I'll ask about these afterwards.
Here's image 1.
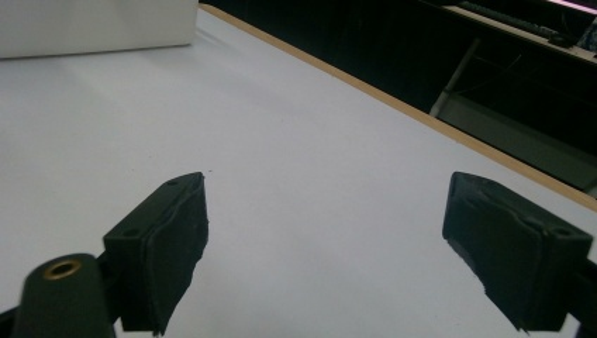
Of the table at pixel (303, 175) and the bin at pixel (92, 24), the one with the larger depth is the bin.
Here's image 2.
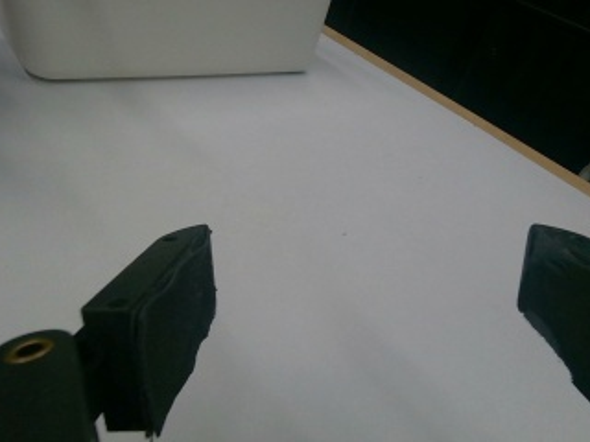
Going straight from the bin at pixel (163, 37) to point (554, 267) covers 33.4 cm.
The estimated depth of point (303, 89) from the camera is 41.1 cm.
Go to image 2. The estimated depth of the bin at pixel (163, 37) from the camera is 32.8 cm.
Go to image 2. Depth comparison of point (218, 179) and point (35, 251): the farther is point (218, 179).
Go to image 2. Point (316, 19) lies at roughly 39.8 cm from the camera.
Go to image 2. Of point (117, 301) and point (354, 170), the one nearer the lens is point (117, 301).
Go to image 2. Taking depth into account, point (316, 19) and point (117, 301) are 39.9 cm apart.
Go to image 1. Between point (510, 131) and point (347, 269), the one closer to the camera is point (347, 269).
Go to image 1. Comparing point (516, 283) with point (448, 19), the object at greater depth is point (448, 19).
